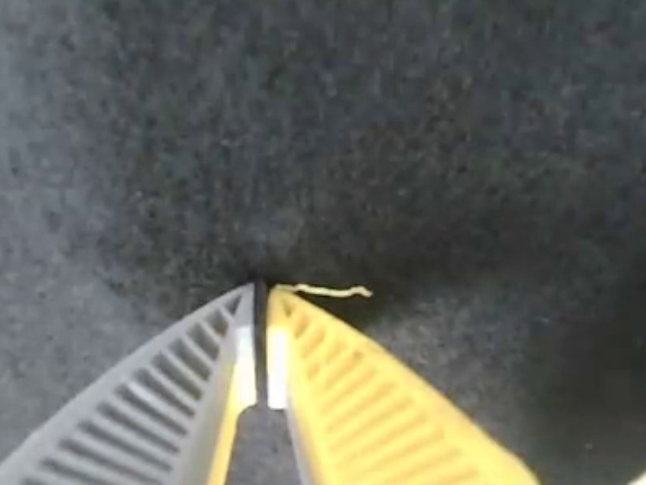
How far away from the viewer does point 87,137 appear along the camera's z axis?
0.401 ft

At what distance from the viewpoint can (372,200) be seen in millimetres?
130

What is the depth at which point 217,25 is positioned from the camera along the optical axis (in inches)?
4.43

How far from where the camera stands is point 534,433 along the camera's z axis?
0.16 meters

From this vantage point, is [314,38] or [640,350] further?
[640,350]

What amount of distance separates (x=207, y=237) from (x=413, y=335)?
0.148 feet

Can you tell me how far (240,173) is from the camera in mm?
127

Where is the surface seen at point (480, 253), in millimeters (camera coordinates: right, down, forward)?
(29, 2, 137)

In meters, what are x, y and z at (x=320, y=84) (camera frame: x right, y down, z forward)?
(0.000, -0.026, 0.118)

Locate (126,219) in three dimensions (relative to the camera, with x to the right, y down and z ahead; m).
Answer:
(-0.035, -0.004, 0.131)

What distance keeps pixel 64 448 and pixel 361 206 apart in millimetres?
64

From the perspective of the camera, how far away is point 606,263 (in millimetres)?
140

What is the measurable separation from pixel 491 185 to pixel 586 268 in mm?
27

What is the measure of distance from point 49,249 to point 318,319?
0.173 feet

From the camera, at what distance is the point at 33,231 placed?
13.2 centimetres

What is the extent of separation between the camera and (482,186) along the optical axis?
12.9cm

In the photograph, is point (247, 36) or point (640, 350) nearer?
point (247, 36)

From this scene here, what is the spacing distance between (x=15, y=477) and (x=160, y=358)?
0.03m

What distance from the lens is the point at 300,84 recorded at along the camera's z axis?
11.8cm
